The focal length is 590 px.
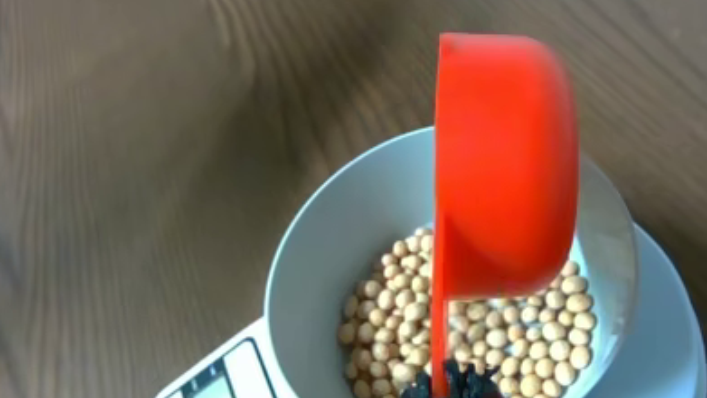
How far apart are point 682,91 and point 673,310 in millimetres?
153

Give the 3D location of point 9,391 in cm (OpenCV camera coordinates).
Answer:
(-18.3, 10.4, 33.7)

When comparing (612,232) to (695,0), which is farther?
(695,0)

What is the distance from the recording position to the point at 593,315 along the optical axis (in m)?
0.19

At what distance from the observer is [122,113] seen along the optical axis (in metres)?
0.47

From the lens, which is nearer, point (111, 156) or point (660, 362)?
point (660, 362)

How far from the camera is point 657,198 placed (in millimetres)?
260

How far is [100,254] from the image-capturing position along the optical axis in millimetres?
379

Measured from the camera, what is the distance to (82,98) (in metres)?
0.50

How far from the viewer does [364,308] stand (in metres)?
0.23

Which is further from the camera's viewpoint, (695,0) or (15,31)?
(15,31)

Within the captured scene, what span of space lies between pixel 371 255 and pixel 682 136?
170 mm

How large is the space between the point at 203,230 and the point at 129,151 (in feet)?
0.38

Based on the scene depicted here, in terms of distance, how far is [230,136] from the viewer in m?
0.40

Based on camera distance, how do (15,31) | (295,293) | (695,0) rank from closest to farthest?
(295,293), (695,0), (15,31)

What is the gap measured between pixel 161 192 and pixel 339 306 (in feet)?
0.68

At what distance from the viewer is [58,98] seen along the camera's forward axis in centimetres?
51.5

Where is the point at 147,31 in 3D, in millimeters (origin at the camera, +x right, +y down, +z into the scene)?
(-173, -142, 534)

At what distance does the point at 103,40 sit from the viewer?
551 mm

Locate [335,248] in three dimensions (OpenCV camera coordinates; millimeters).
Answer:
(-6, 19, 226)

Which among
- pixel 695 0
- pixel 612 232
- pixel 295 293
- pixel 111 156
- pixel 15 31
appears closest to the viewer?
pixel 612 232

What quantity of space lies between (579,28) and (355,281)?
8.88 inches

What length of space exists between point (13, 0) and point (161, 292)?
19.42 inches
